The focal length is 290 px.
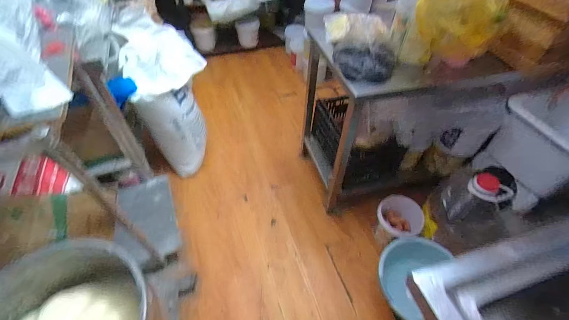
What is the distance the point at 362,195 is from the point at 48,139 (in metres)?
1.240

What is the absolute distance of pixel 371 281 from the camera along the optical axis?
1.346 m

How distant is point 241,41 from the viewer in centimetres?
264.0

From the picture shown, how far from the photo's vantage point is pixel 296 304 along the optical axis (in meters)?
1.270

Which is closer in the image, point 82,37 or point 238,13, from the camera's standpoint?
point 82,37

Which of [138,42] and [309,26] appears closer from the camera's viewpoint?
[138,42]

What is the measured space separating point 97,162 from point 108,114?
29.1 cm

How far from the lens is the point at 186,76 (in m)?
1.499

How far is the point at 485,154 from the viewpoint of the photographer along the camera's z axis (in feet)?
4.341

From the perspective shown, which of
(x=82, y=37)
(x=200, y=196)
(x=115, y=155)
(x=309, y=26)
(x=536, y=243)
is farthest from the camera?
(x=309, y=26)

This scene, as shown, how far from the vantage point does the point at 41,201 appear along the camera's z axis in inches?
34.12

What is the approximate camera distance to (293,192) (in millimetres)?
1674

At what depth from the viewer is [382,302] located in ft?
4.261

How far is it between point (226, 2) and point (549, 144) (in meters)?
2.285

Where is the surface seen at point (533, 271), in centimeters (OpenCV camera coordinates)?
(52.6, 23.5, 61.1)

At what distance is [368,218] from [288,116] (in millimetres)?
971

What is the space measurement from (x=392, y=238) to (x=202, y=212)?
0.963 metres

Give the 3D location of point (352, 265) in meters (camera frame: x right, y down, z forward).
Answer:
(0.324, 0.503, 1.382)

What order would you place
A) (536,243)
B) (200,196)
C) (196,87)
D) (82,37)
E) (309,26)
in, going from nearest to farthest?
(536,243) < (82,37) < (200,196) < (309,26) < (196,87)

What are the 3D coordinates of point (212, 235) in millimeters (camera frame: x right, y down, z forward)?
(-368, 383, 1471)

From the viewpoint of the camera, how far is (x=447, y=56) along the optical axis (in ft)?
3.289

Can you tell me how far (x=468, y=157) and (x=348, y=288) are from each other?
84.7cm

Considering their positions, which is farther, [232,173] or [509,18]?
[232,173]
